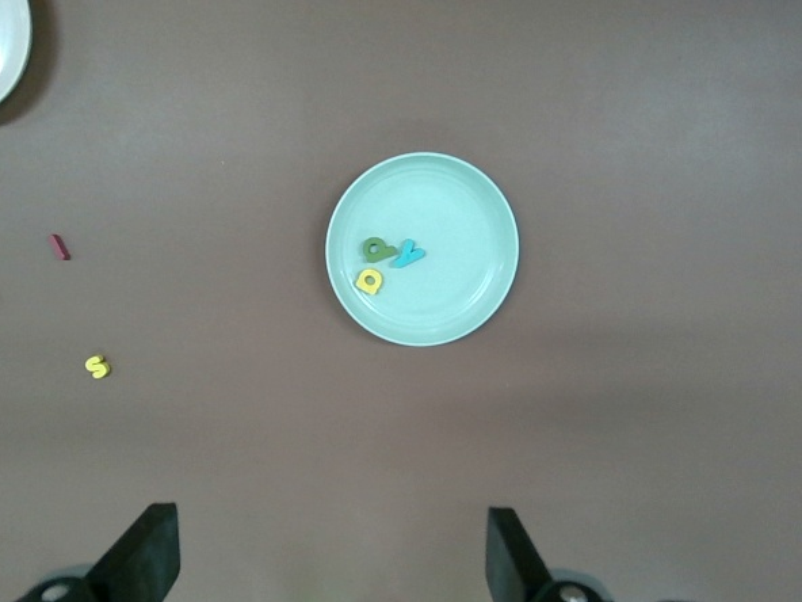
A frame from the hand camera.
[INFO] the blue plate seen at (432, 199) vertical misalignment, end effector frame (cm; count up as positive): 14.7
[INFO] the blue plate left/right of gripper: right
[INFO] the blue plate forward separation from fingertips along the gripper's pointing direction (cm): 40.4
